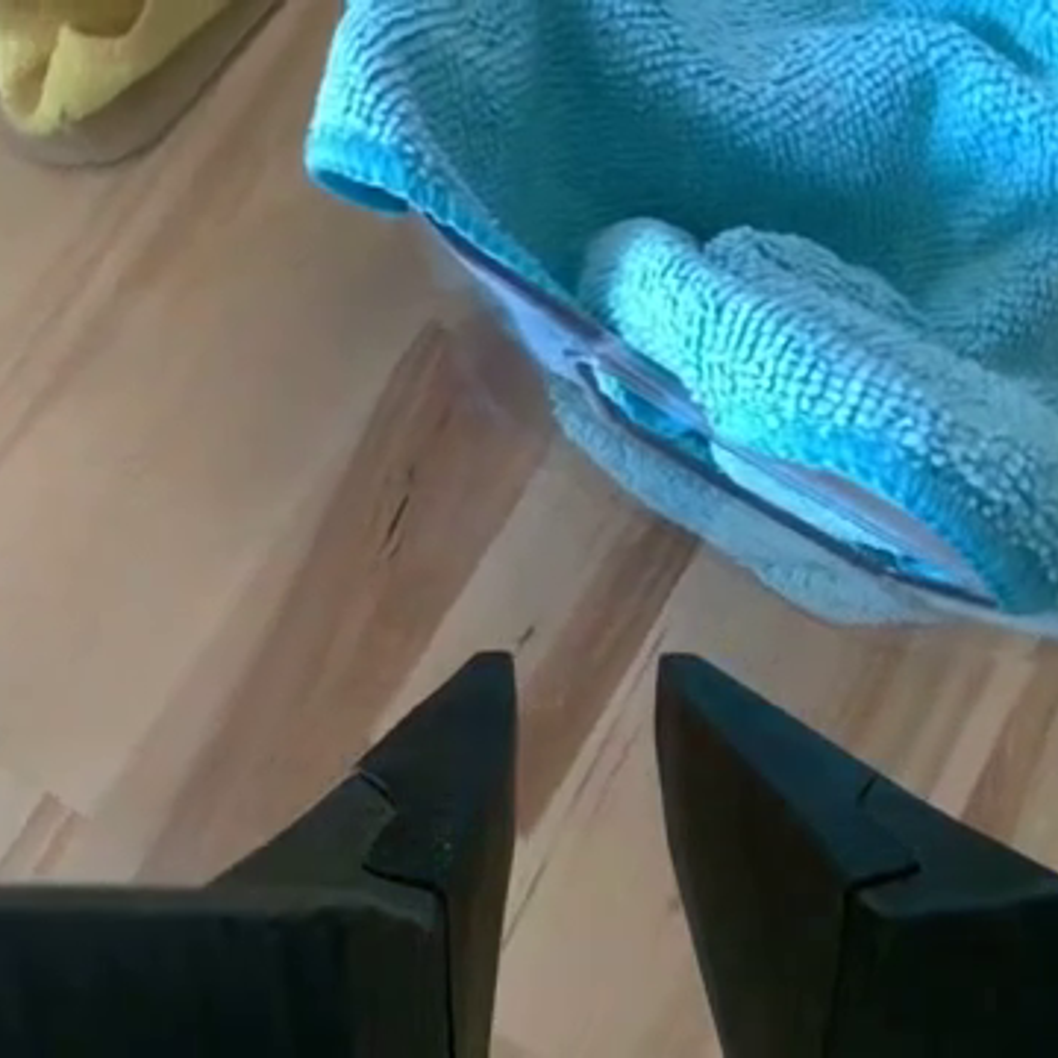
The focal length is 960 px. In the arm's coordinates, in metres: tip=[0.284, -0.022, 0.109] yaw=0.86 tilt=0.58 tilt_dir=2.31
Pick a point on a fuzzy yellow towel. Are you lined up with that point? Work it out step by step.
Fuzzy yellow towel: at (42, 42)
Spot straight below the gripper: (515, 729)
Gap right in the picture ≈ -0.114 m
Gap up in the picture ≈ 0.157 m
Picture right, in the arm's axes = (cos(yaw), sin(yaw)) = (cos(0.86), sin(0.86)) = (0.652, 0.758)
Picture up, in the arm's axes = (-sin(yaw), cos(yaw)) = (-0.758, 0.652)
Move = gap right * picture right + gap up * picture up = -0.114 * (0.652, 0.758) + 0.157 * (-0.758, 0.652) = (-0.193, 0.016) m
Target = tip + move = (0.284, -0.022) + (-0.193, 0.016) = (0.091, -0.006) m
Length of the move = sqrt((-0.193)^2 + 0.016^2) = 0.194 m
Lined up (within 0.02 m)? 0.194 >= 0.02, so no
